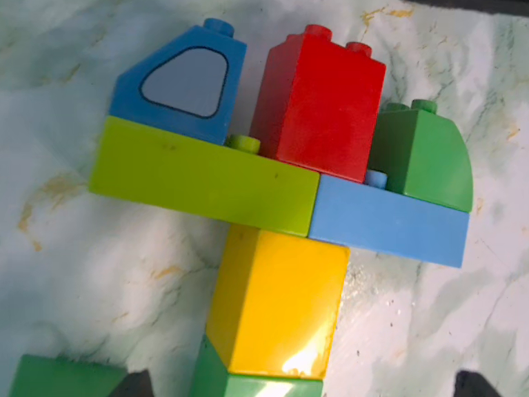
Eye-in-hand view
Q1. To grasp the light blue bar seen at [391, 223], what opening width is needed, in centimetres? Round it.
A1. about 2 centimetres

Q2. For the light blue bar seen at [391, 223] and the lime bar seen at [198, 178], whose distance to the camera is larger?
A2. the light blue bar

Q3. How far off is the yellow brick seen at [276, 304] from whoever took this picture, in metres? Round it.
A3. about 0.14 metres

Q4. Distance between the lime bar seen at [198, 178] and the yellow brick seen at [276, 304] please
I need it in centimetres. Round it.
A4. about 4 centimetres

